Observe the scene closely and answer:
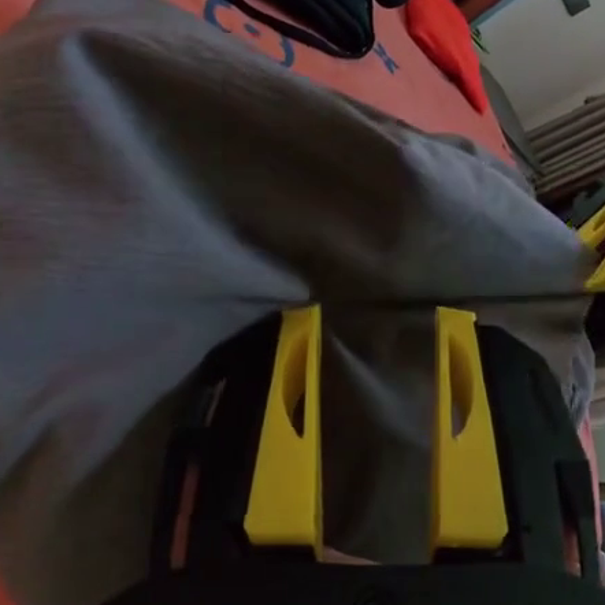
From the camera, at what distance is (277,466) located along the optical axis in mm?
74

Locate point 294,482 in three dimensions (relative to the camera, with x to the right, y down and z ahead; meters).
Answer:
(-0.002, 0.035, 0.070)

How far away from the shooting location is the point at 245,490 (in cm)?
7.0

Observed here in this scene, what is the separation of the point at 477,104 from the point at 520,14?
3.089ft

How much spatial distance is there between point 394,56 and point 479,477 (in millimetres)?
509

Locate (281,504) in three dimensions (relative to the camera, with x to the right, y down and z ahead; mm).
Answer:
(-5, 38, 67)

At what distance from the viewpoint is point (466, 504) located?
61 mm

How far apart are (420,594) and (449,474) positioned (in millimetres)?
27

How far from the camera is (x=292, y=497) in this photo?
68 millimetres

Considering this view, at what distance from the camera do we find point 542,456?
0.215 feet

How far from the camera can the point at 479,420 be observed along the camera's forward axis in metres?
0.076

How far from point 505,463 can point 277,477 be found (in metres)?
0.046

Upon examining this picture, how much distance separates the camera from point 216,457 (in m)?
0.076

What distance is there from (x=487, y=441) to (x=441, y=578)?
34 millimetres

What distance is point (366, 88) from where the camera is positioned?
0.343 metres

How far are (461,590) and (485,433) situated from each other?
0.037m

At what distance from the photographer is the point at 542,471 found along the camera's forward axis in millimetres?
63

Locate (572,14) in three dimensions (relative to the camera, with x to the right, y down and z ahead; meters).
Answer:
(0.975, -1.114, 0.981)
